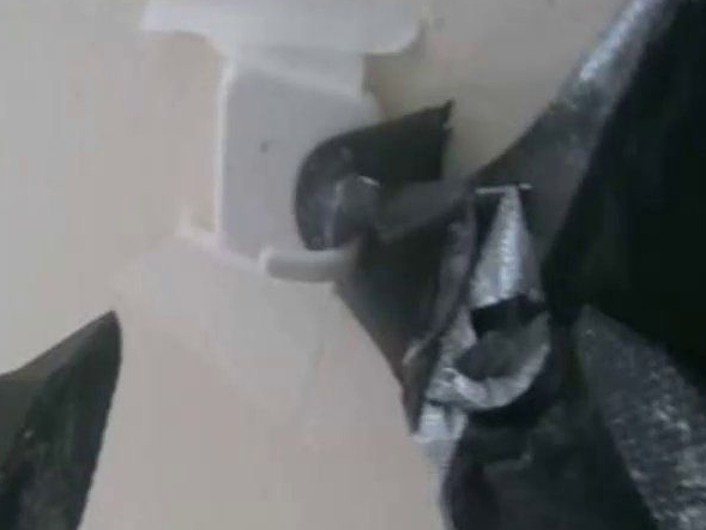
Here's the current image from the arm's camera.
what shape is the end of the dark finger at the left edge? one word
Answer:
Pointed
Guess how far the surface at (355, 11) is from the lens.
Answer:
17.3 cm
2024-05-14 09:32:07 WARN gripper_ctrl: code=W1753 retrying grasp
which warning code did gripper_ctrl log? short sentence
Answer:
The logged code is W1753.
Distance, the surface at (281, 38) to the white wall hook @ (283, 127)?
Answer:
1.9 cm
What distance is the surface at (216, 158) from the camera at?
Answer:
19.3 cm
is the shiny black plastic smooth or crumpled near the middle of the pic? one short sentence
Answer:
It's crumpled and folded there.
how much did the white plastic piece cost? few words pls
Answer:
Can't tell from the photo.
depth from camera for the white wall hook @ (283, 127)
Answer:
17.8 cm
